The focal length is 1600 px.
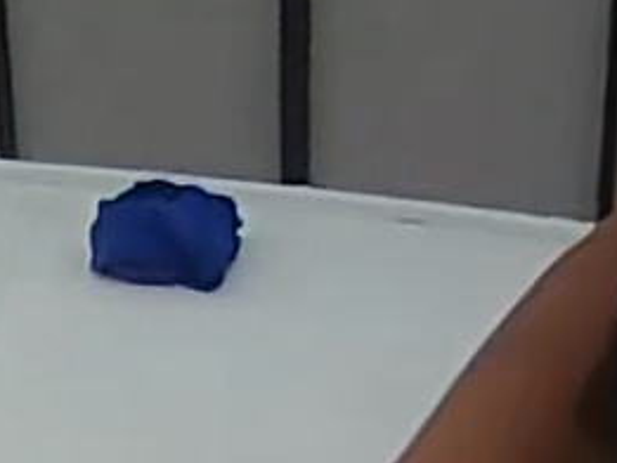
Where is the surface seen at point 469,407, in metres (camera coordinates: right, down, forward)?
(0.049, 0.054, 0.500)

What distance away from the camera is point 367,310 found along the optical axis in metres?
1.137

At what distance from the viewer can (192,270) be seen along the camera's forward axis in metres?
0.966

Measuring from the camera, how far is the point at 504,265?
1108 mm

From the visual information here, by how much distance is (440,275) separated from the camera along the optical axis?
43.88 inches

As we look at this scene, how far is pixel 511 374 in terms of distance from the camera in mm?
496

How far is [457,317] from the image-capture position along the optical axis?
3.722 feet

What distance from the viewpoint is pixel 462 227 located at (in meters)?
1.123

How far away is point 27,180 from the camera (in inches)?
48.61

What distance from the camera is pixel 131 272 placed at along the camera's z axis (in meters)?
0.979

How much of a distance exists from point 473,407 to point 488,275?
0.621 m

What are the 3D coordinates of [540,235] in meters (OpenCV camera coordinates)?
(0.160, 0.002, 1.127)

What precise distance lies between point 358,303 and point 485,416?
64.5 cm

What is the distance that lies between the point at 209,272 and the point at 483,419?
0.494m

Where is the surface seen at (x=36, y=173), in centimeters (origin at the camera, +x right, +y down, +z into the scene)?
(-20.9, -4.5, 122.1)

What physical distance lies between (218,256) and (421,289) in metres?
0.204
